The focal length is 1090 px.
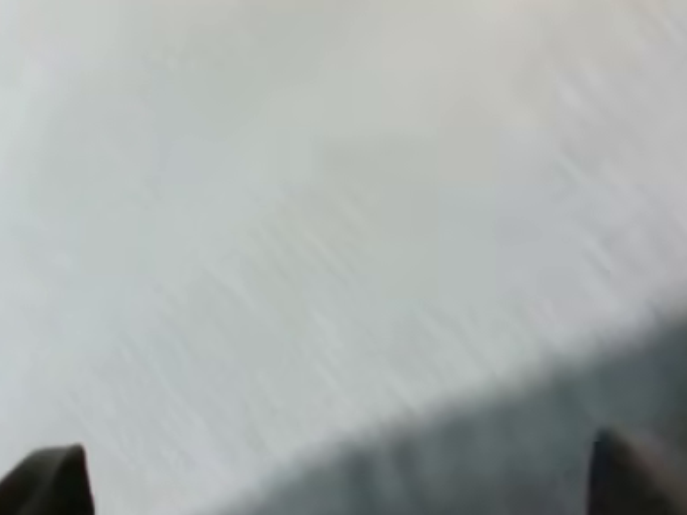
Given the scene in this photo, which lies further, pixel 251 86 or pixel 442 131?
pixel 251 86

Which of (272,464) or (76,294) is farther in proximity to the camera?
(76,294)

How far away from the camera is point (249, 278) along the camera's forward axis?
309 millimetres

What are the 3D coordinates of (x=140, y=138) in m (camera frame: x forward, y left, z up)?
(0.374, 0.070, 0.041)

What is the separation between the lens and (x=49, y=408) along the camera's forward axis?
39.7cm

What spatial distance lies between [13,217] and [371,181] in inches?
9.14

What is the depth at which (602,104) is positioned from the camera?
8.70 inches

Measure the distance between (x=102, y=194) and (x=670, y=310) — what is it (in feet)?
0.791

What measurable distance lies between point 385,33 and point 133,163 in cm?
13.1

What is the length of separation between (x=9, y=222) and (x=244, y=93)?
0.175m

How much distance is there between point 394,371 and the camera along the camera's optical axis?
0.255 m

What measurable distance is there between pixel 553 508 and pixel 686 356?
0.040m

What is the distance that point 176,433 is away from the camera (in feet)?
1.066

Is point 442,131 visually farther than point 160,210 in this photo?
No

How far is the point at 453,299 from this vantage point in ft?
0.801

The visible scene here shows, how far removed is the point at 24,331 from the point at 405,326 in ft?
0.730

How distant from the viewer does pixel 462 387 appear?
9.36 inches

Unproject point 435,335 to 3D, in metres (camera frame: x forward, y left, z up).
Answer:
(0.247, -0.021, -0.018)

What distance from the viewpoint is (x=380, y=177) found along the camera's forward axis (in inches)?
10.66

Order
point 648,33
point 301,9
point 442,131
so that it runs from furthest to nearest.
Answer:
point 301,9
point 442,131
point 648,33

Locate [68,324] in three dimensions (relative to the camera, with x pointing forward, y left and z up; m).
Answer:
(0.395, 0.101, -0.025)

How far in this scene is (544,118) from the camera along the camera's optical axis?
232mm

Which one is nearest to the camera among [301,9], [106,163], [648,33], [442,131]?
[648,33]
